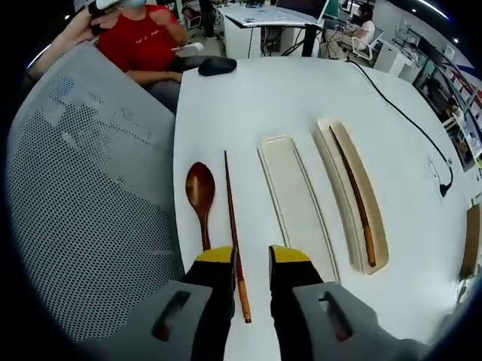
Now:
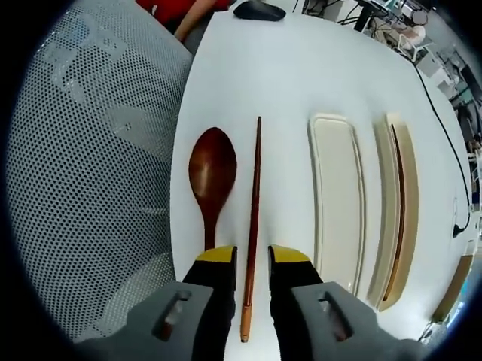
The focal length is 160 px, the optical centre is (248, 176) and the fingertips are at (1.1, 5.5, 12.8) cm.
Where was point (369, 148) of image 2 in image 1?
[309, 151]
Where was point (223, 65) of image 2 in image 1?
[196, 119]
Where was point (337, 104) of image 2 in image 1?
[280, 126]
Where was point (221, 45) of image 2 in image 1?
[193, 102]
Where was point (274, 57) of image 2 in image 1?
[230, 104]
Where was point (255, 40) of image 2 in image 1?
[216, 91]
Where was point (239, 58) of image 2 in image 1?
[207, 111]
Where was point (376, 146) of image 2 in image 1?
[317, 148]
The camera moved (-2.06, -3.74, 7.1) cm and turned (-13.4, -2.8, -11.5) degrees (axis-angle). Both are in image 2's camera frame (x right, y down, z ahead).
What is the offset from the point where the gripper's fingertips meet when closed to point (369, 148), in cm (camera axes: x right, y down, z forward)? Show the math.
Match in image 1: (309, 151)
Lens distortion: too large to triangulate
Estimated depth ≈ 14.0 cm
Right of the camera ≈ 13.5 cm
Down from the camera ≈ -3.1 cm
Offset = (right, down, depth) - fingertips = (13.5, -3.1, 14.0) - (1.1, 5.5, 12.8) = (12.4, -8.6, 1.2) cm
Between the fingers? no
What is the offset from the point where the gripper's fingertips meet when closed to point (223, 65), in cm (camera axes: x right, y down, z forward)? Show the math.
Match in image 1: (196, 119)
Lens distortion: too large to triangulate
Estimated depth ≈ 16.2 cm
Right of the camera ≈ -3.2 cm
Down from the camera ≈ -13.8 cm
Offset = (right, down, depth) - fingertips = (-3.2, -13.8, 16.2) - (1.1, 5.5, 12.8) = (-4.3, -19.3, 3.4) cm
Between the fingers? no
